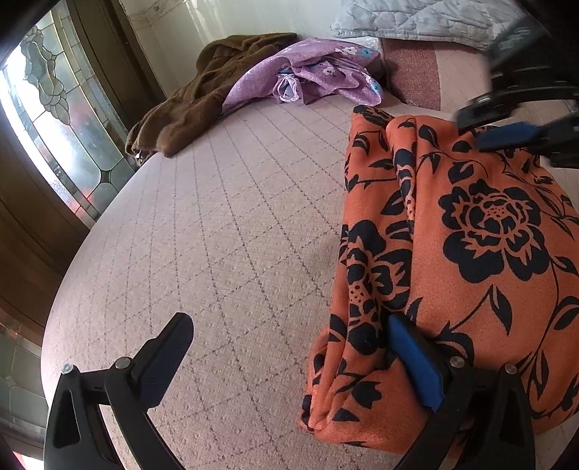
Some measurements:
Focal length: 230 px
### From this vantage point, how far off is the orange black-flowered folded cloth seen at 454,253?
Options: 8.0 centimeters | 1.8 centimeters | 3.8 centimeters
8.0 centimeters

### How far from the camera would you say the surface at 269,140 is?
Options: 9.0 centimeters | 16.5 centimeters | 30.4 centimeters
30.4 centimeters

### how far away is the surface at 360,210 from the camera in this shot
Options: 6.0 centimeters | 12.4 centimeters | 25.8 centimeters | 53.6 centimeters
12.4 centimeters

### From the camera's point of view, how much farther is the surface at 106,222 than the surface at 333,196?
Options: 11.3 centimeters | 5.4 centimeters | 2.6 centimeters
11.3 centimeters

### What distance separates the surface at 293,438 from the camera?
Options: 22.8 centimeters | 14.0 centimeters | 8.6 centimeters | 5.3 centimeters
8.6 centimeters

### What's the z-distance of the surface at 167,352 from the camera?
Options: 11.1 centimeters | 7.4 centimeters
7.4 centimeters

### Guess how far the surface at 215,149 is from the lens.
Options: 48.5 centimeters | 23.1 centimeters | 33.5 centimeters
33.5 centimeters

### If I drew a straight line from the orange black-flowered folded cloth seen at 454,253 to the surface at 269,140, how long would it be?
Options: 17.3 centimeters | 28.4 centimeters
28.4 centimeters

